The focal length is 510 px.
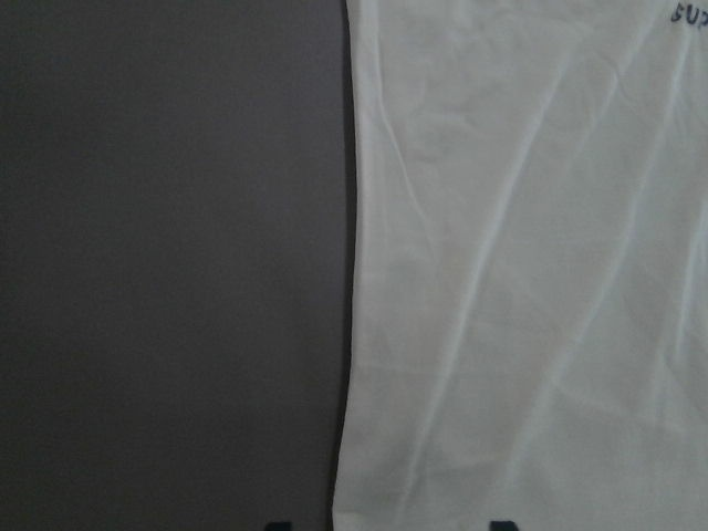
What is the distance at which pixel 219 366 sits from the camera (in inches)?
6.56

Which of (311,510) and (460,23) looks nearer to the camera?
(311,510)

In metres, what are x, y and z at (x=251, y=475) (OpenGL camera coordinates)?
(-0.033, -0.066, -0.164)

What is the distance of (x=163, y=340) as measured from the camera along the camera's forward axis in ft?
0.538

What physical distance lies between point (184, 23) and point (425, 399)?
155 millimetres

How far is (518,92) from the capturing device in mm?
191

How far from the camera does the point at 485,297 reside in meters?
0.188

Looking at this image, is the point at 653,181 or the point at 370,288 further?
the point at 653,181

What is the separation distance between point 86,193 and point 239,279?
0.182ft

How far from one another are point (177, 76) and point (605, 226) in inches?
6.55

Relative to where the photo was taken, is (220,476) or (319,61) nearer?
(220,476)

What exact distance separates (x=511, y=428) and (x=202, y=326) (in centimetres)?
11.3

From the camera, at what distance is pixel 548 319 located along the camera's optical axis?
0.192m

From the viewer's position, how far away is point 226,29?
182 mm

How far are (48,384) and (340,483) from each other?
0.096 m

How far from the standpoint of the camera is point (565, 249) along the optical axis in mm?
195

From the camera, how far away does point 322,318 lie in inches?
6.91

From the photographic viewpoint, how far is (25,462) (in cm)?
15.2

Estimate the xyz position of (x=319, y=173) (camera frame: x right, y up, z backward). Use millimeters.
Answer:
(-12, 34, -182)

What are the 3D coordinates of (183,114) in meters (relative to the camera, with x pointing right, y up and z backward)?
(-0.058, 0.052, -0.175)

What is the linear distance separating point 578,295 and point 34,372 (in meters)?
0.187
